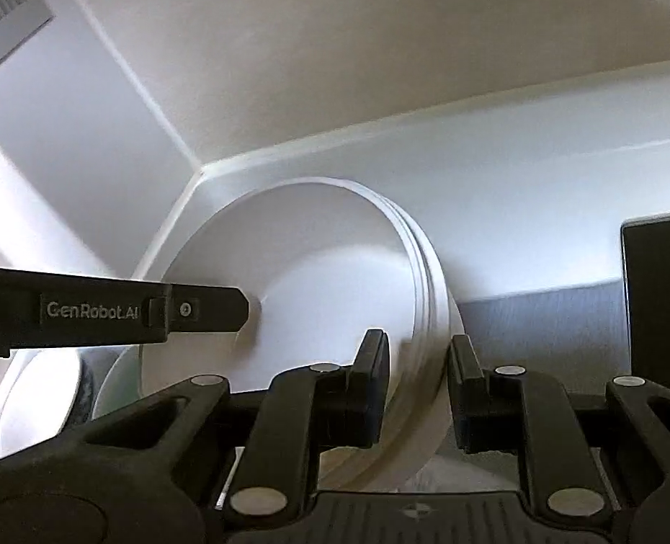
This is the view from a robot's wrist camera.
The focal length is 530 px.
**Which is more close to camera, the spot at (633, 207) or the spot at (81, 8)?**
The spot at (633, 207)

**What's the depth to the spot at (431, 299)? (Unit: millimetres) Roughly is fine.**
Approx. 145 mm

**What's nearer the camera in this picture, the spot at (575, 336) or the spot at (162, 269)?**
The spot at (575, 336)

